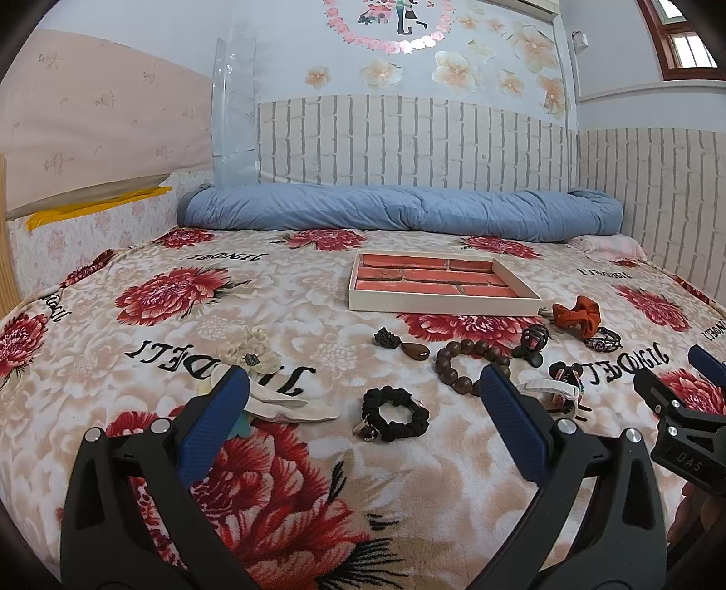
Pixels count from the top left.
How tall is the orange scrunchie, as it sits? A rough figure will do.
5 cm.
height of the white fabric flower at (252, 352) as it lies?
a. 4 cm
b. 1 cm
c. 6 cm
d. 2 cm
d. 2 cm
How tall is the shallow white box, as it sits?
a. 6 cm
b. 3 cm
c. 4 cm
b. 3 cm
